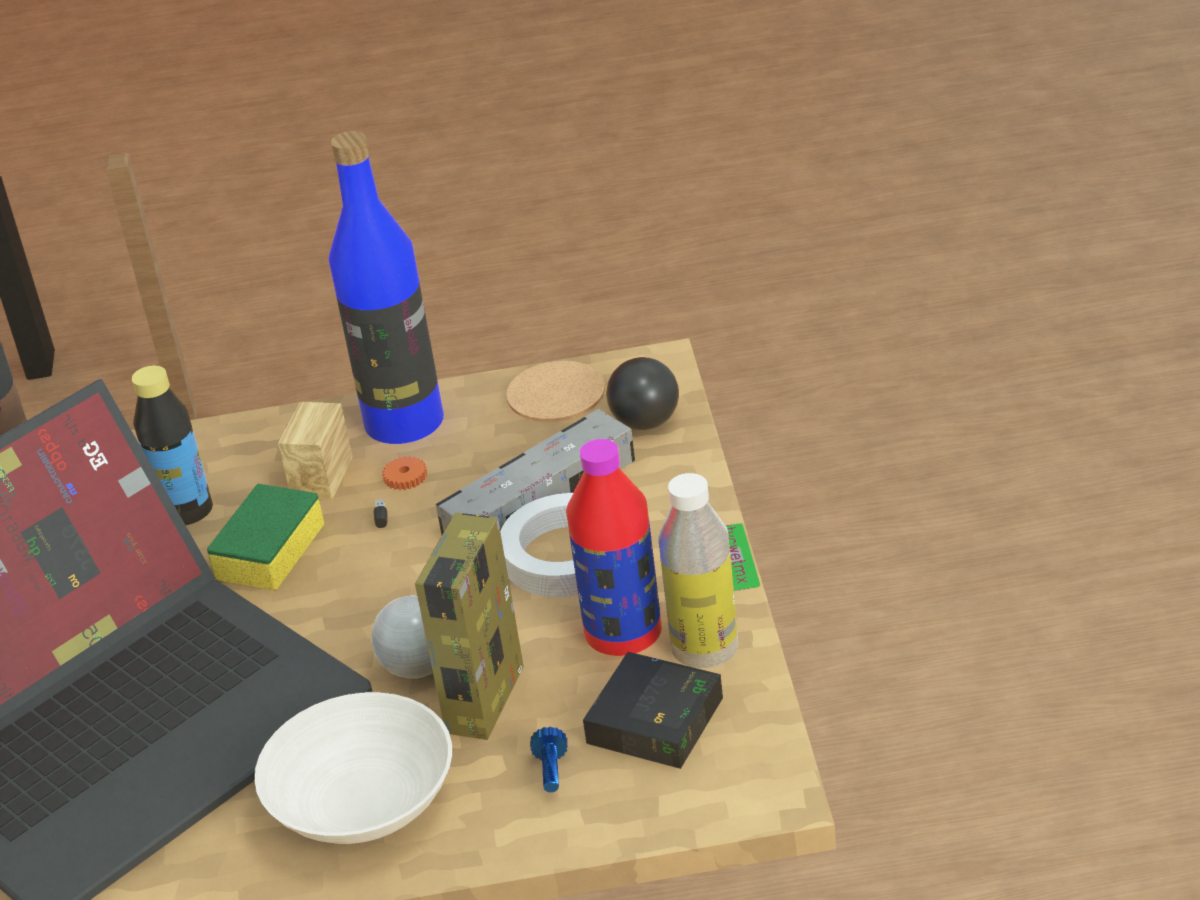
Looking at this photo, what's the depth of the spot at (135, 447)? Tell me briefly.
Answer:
Its depth is about 189 cm.
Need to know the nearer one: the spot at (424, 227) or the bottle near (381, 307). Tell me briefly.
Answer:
The closer one is the bottle near (381, 307).
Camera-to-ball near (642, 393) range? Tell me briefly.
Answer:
Approximately 199 cm.
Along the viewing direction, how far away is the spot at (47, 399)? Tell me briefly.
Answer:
About 349 cm from the camera.
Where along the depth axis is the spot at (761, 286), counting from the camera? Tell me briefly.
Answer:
Close to 353 cm.
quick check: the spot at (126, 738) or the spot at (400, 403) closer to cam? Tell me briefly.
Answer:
The spot at (126, 738), I think.
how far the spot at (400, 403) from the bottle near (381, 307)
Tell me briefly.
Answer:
Around 11 cm.
